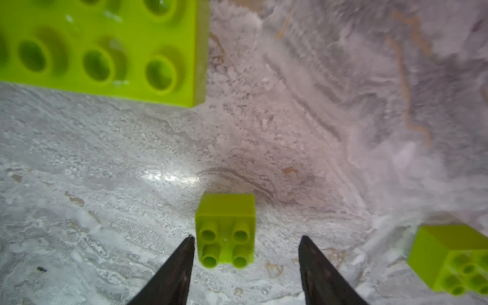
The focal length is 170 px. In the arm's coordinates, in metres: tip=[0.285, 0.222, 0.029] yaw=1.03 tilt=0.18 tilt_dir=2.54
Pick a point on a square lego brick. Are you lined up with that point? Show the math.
Square lego brick: pixel (226, 212)
Spot straight below the gripper: (245, 246)
Offset right in the picture ≈ -0.010 m
Offset up in the picture ≈ 0.021 m
Picture right, in the arm's axes = (cos(yaw), sin(yaw)) = (cos(1.03), sin(1.03)) = (0.515, 0.857)
Picture up, in the arm's axes = (-sin(yaw), cos(yaw)) = (-0.857, 0.515)
Move = offset right × picture right + offset up × picture up = -0.010 × (0.515, 0.857) + 0.021 × (-0.857, 0.515) = (-0.023, 0.002) m
New position = tip + move = (0.285, 0.222) + (-0.023, 0.002) = (0.262, 0.224) m
Distance to move = √((-0.023)² + 0.002²) = 0.023 m
Lined up (within 0.02 m)? 0.023 ≥ 0.02, so no
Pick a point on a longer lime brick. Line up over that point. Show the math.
Longer lime brick: pixel (126, 49)
Spot straight below the gripper: (245, 246)
Offset right in the picture ≈ -0.035 m
Offset up in the picture ≈ 0.087 m
Picture right, in the arm's axes = (cos(yaw), sin(yaw)) = (cos(1.03), sin(1.03)) = (0.515, 0.857)
Picture up, in the arm's axes = (-sin(yaw), cos(yaw)) = (-0.857, 0.515)
Move = offset right × picture right + offset up × picture up = -0.035 × (0.515, 0.857) + 0.087 × (-0.857, 0.515) = (-0.093, 0.015) m
New position = tip + move = (0.285, 0.222) + (-0.093, 0.015) = (0.192, 0.237) m
Distance to move = √((-0.093)² + 0.015²) = 0.094 m
Lined up before moving (within 0.02 m)? 0.094 ≥ 0.02, so no
